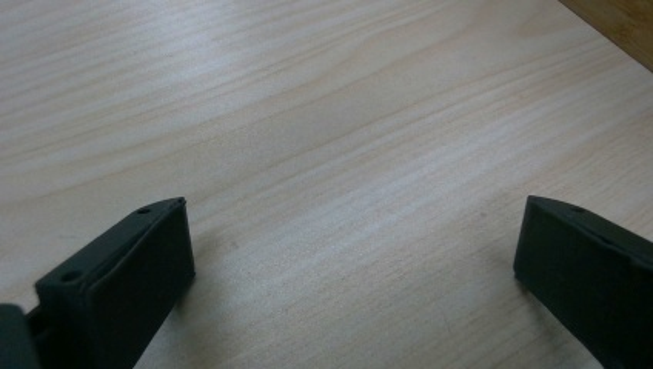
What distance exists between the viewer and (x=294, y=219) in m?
0.107

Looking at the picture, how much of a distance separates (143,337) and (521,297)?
3.51 inches

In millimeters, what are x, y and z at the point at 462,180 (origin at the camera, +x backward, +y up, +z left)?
(-114, 1, -47)

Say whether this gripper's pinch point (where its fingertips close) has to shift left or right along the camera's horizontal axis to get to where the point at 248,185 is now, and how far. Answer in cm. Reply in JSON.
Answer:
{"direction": "left", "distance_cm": 3.6}

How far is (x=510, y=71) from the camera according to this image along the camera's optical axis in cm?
13.8

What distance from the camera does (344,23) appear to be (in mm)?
150

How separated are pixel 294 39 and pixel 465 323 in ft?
0.414

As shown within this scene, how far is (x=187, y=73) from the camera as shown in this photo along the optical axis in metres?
0.134

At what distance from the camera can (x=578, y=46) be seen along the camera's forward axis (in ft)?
0.476

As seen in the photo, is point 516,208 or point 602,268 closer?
point 602,268

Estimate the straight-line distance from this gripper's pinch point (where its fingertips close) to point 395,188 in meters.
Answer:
0.014

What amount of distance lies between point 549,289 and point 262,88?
113mm

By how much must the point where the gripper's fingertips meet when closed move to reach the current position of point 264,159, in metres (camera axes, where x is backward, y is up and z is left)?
(-0.004, 0.015, 0.032)

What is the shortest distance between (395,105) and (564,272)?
0.079 m

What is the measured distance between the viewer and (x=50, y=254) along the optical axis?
0.318 ft

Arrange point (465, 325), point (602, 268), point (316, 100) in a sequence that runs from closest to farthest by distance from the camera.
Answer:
1. point (602, 268)
2. point (465, 325)
3. point (316, 100)

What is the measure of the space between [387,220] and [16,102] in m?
0.143

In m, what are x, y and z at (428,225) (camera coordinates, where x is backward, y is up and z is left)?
(-0.107, -0.013, -0.033)

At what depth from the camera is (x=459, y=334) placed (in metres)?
0.092

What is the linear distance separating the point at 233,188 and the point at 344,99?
0.179 ft

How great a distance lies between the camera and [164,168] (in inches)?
4.48

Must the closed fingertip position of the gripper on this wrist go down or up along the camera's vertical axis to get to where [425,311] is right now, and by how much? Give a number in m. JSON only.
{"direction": "down", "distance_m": 0.030}

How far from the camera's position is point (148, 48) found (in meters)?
0.140

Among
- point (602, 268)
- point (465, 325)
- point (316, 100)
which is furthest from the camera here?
point (316, 100)

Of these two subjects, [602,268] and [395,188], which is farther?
[395,188]

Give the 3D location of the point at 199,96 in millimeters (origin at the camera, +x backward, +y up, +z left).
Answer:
(-128, 34, 48)

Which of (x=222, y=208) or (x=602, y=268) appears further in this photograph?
(x=222, y=208)
